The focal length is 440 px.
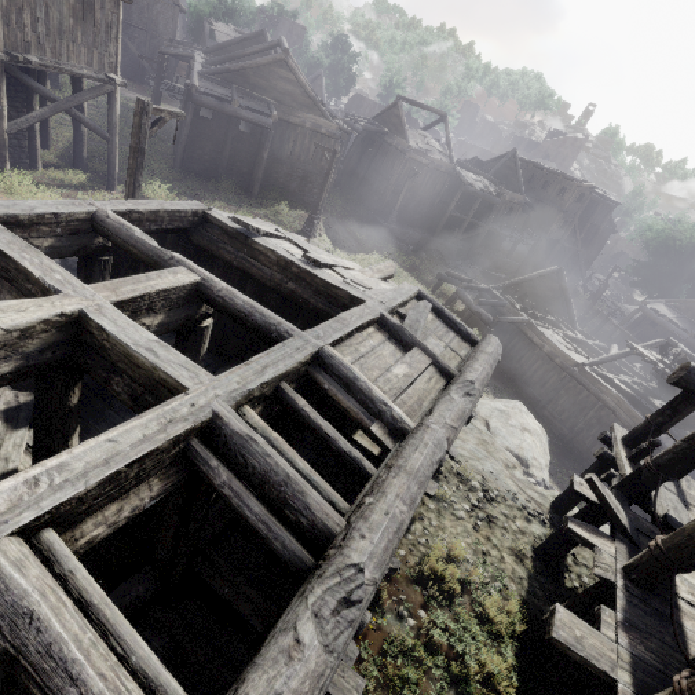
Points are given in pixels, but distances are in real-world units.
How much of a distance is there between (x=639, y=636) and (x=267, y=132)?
27.3 metres

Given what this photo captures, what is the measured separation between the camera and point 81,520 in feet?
11.0

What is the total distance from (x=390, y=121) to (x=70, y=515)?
42890 mm

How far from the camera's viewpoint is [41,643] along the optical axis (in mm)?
2441

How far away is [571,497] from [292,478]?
973cm

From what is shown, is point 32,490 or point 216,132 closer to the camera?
point 32,490

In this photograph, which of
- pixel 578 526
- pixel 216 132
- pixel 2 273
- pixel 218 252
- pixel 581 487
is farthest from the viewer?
pixel 216 132

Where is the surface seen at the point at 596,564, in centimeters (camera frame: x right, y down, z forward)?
(367, 322, 661)

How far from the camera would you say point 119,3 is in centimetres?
1673

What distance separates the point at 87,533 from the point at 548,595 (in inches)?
351

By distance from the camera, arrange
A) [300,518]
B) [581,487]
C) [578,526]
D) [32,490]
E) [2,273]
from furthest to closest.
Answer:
[581,487] → [578,526] → [2,273] → [300,518] → [32,490]

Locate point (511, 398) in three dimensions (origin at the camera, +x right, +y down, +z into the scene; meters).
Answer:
(9.52, 2.99, 26.19)

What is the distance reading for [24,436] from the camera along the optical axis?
6538 millimetres

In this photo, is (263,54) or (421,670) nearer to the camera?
(421,670)

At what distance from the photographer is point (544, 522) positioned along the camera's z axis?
1091cm

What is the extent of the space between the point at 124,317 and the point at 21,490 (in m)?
2.62

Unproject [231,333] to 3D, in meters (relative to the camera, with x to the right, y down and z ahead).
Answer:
(-2.72, -0.32, 10.19)

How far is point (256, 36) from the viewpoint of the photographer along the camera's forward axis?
36209mm

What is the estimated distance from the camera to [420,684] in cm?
652

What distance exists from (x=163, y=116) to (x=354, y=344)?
8.91 m

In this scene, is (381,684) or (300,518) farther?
(381,684)

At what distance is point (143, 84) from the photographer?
46.6 metres

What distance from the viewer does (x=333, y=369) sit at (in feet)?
20.6
